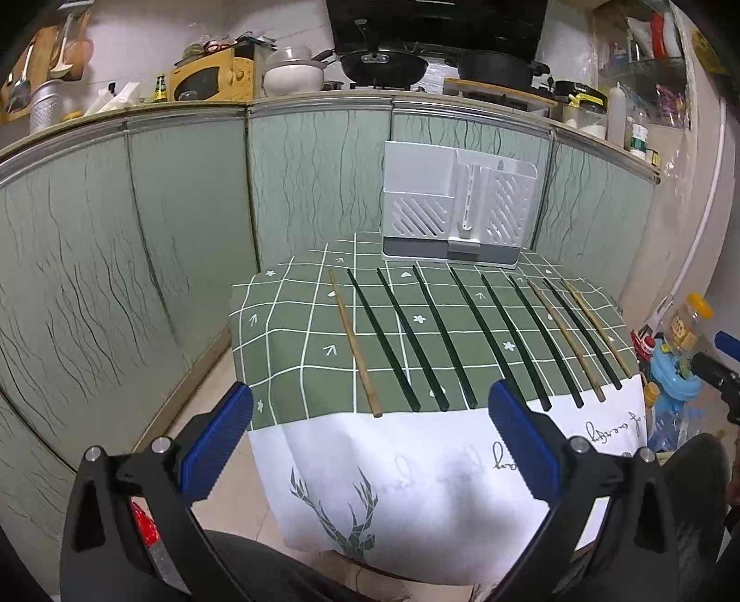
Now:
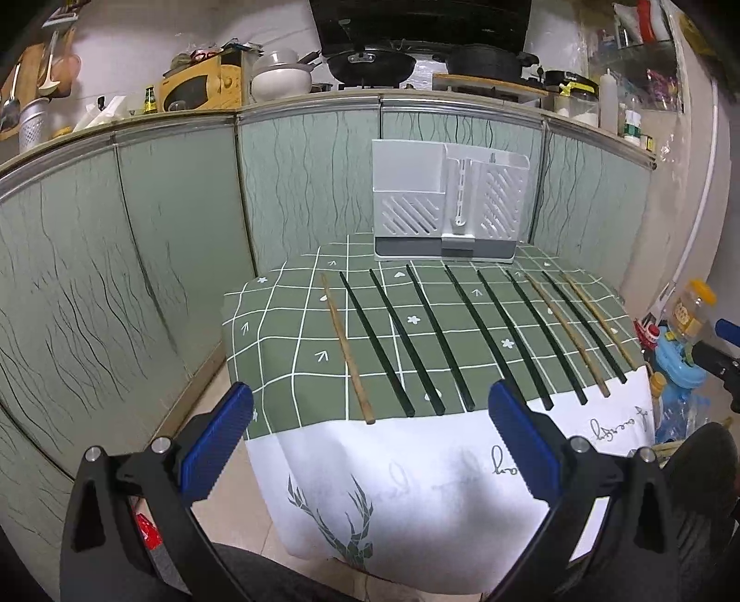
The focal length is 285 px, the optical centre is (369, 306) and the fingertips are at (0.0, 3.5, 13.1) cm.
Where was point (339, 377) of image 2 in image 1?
[347, 371]
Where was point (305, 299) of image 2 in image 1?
[313, 294]
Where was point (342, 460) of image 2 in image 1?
[349, 452]
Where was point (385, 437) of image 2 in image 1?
[391, 431]
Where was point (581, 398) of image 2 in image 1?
[578, 401]
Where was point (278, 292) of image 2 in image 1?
[286, 286]
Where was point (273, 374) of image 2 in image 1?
[281, 366]
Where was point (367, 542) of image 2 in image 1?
[369, 534]
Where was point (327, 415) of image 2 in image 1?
[335, 407]
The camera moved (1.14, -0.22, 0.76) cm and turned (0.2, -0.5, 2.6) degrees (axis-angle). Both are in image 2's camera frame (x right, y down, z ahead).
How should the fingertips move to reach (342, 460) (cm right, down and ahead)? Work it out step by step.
Match in image 1: (349, 452)
Lens distortion: too large to triangulate
Depth by eye: about 18.7 cm
Right of the camera: about -2.0 cm
Down from the camera: about 11.2 cm
Offset = (right, down, depth) - fingertips = (-2.0, 11.2, 18.7) - (0.0, 3.5, 13.1) = (-2.0, 7.7, 5.6) cm
If I closed now, would that point be between the fingertips? no
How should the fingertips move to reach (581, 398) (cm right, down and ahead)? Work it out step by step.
Match in image 1: (578, 401)
Lens distortion: too large to triangulate
Depth by eye: about 21.1 cm
Right of the camera: about 20.8 cm
Down from the camera: about 9.0 cm
Offset = (right, down, depth) - fingertips = (20.8, 9.0, 21.1) - (0.0, 3.5, 13.1) = (20.8, 5.5, 8.0) cm
If I closed now, would that point be between the fingertips? no
